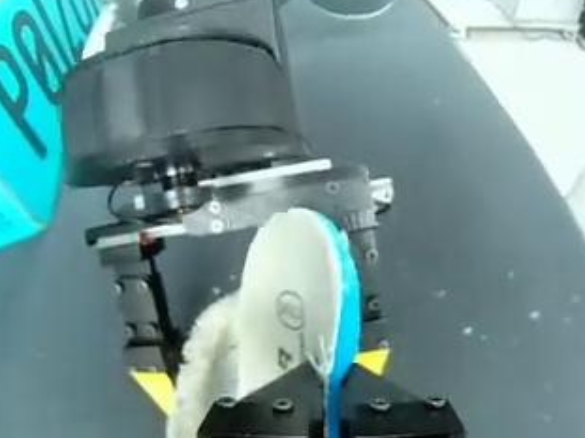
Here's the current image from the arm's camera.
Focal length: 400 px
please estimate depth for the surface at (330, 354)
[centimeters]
10.7 cm.

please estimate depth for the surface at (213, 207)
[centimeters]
15.1 cm.

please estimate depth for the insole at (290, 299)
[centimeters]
12.7 cm.

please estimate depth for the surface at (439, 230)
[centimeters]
23.4 cm.

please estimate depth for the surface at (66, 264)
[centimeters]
25.2 cm.

